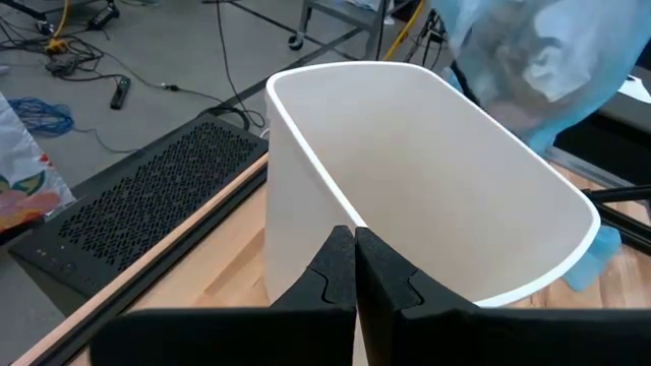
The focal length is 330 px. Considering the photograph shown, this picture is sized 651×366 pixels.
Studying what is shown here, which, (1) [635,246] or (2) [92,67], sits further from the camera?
(2) [92,67]

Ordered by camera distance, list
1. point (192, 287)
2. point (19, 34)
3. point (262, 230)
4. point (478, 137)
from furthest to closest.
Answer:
point (19, 34), point (262, 230), point (192, 287), point (478, 137)

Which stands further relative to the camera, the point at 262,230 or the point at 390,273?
the point at 262,230

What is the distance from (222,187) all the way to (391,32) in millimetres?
2614

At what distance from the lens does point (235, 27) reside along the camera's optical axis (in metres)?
2.853

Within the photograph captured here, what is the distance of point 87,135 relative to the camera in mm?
1645

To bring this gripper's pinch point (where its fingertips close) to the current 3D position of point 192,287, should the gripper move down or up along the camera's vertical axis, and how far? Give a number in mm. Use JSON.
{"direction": "down", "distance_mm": 109}

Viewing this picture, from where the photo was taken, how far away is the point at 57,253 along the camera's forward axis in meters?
0.648

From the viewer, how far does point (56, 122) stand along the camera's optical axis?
64.74 inches

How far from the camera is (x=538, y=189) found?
0.199 m

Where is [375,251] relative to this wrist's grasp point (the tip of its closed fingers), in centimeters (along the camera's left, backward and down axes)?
(-0.2, 2.5, -0.2)

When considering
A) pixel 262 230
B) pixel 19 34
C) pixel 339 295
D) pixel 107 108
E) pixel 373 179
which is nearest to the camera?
pixel 339 295

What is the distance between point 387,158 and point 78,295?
64.9 centimetres

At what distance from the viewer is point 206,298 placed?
412mm

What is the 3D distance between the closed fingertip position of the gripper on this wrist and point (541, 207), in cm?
14.7

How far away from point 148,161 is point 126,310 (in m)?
0.580

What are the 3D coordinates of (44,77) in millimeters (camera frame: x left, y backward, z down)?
(1631, -1873, -625)

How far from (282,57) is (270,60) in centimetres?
13.1

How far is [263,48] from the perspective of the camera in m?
2.714

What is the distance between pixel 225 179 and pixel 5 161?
63.7 cm

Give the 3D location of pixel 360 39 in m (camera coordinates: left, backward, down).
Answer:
(-0.319, -3.225, -1.447)

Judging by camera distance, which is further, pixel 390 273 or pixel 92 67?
pixel 92 67

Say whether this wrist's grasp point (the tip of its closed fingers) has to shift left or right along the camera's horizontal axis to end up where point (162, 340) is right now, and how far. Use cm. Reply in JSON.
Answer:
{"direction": "left", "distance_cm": 2.8}

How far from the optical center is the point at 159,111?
74.46 inches

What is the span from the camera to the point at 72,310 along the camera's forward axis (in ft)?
2.190

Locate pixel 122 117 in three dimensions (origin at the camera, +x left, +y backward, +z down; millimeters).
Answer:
(1125, -1789, -378)

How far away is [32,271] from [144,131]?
1.257 metres
